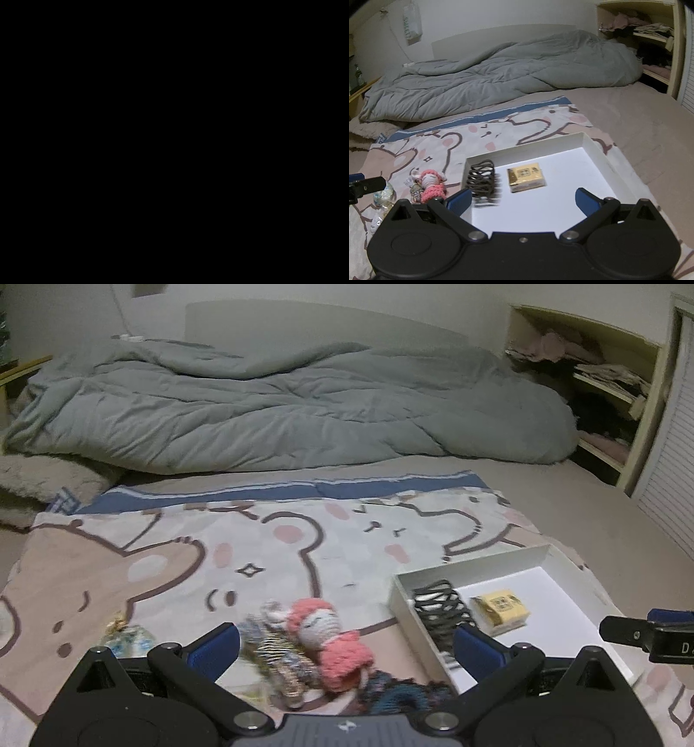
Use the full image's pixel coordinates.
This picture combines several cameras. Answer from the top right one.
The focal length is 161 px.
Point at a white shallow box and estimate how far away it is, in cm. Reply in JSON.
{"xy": [584, 140], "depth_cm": 41.1}
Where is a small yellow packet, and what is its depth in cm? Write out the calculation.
Location: (527, 176)
Edge pixels: (508, 181), (542, 174)
Size in pixels = sqrt((542 - 508)**2 + (181 - 174)**2) = 35 px
Physical size ~ 7.3 cm
Depth = focal length * physical size / size in pixels = 161 * 7.3 / 35 = 33.6 cm
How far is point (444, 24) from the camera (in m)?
0.821
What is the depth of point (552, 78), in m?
0.760
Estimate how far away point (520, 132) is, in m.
0.520
